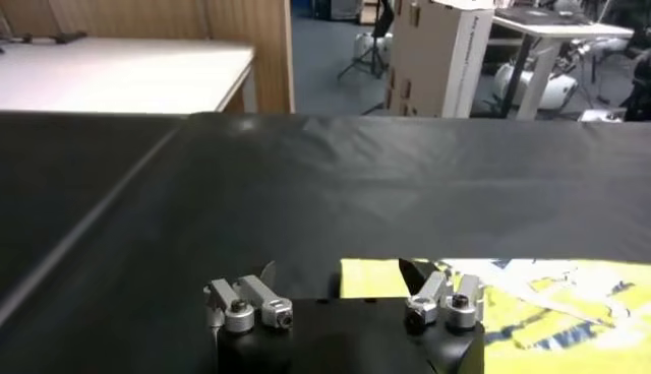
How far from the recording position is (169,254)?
31.1 cm

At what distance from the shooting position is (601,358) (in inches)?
8.63

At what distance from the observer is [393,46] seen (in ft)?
5.444

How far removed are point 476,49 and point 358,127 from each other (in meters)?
0.790

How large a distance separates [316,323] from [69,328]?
0.211m

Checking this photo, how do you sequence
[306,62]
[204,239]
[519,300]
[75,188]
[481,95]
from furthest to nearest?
1. [306,62]
2. [481,95]
3. [75,188]
4. [204,239]
5. [519,300]

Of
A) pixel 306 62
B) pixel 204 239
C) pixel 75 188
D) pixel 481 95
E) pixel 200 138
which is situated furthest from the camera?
pixel 306 62

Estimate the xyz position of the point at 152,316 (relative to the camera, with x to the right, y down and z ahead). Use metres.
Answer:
(-0.135, 0.100, 0.258)

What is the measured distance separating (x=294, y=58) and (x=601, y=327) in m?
3.974

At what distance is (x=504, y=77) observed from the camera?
2.704 meters

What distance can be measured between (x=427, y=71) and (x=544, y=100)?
177.4 cm

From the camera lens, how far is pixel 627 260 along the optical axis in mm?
312

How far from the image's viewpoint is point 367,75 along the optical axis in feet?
11.035

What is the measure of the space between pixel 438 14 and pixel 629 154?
2.880 ft

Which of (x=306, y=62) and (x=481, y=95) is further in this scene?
(x=306, y=62)

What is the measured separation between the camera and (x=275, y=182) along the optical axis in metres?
0.408

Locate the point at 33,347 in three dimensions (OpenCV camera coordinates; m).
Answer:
(-0.209, 0.113, 0.237)

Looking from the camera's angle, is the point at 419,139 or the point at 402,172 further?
the point at 419,139

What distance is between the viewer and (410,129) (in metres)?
0.527

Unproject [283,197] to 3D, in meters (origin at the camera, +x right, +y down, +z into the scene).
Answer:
(-0.049, 0.011, 0.386)

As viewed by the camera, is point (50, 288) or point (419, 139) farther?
point (419, 139)

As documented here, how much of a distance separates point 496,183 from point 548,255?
0.120 metres

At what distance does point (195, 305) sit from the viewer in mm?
267
